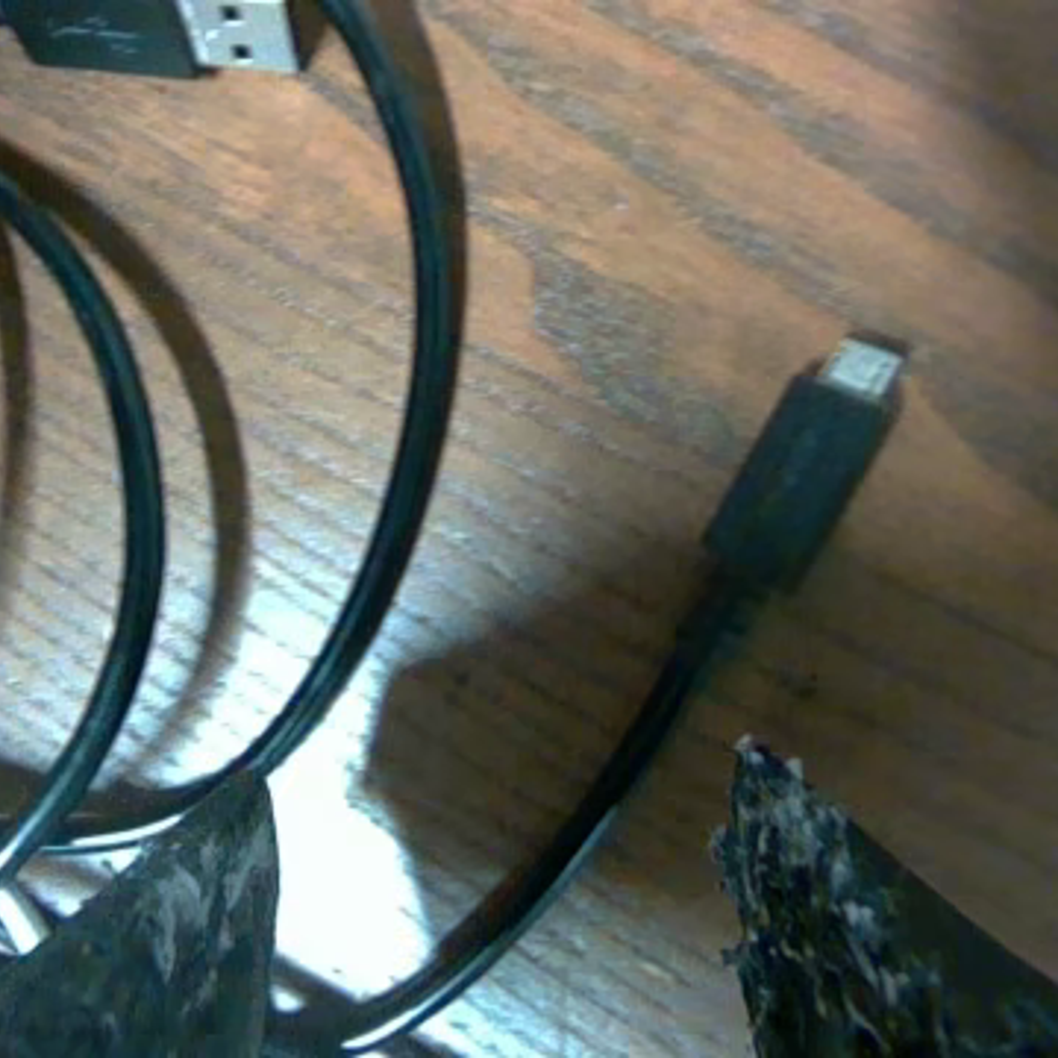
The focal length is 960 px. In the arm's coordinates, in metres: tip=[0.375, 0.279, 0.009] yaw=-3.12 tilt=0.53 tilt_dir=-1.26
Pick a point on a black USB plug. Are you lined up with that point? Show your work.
Black USB plug: at (818, 445)
Spot straight below the gripper: (500, 838)
Gap right in the image ≈ 0.035 m
Gap up in the image ≈ 0.044 m
Image right, in the arm's axes = (cos(yaw), sin(yaw)) = (cos(-3.12), sin(-3.12)) = (-1.000, -0.022)
Image up, in the arm's axes = (-sin(yaw), cos(yaw)) = (0.022, -1.000)
Move = gap right × image right + gap up × image up = 0.035 × (-1.000, -0.022) + 0.044 × (0.022, -1.000) = (-0.034, -0.045) m
Target = tip + move = (0.375, 0.279) + (-0.034, -0.045) = (0.341, 0.234) m
Length of the move = √((-0.034)² + (-0.045)²) = 0.056 m
Lined up (within 0.02 m)? 0.056 ≥ 0.02, so no
